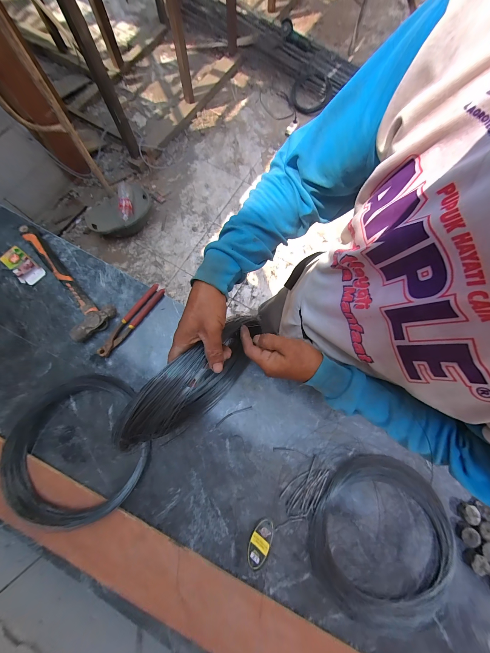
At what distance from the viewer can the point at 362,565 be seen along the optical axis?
49.4 cm

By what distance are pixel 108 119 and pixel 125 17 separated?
0.77 m

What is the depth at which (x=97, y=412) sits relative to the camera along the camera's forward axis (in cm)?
56.0

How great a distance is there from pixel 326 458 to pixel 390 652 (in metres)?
0.36

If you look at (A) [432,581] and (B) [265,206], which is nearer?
(B) [265,206]

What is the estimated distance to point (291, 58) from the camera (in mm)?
1739

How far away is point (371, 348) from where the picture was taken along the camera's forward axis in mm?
279

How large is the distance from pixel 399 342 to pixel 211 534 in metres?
0.56

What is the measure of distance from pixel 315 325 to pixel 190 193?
1541 millimetres

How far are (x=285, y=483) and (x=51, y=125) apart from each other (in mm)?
1684

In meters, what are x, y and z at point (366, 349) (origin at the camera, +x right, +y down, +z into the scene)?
(0.148, 0.028, 0.287)

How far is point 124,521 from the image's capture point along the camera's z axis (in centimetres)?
50.6

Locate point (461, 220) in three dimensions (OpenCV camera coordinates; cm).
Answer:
(15.4, -7.5, 16.7)

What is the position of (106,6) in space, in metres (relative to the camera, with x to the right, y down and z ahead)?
(-0.934, -2.158, 1.590)

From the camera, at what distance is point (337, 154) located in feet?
0.94

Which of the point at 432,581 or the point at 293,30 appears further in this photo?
the point at 293,30

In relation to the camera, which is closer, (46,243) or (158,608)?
(158,608)

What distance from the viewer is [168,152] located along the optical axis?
1.59 meters

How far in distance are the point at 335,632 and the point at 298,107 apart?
256.3cm

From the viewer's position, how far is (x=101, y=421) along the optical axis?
0.56 metres

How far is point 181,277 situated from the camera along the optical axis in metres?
1.51

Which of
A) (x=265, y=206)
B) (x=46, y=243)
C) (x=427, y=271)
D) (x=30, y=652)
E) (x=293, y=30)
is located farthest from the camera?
(x=293, y=30)

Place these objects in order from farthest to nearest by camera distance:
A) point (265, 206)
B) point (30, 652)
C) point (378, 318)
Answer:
point (30, 652) → point (265, 206) → point (378, 318)
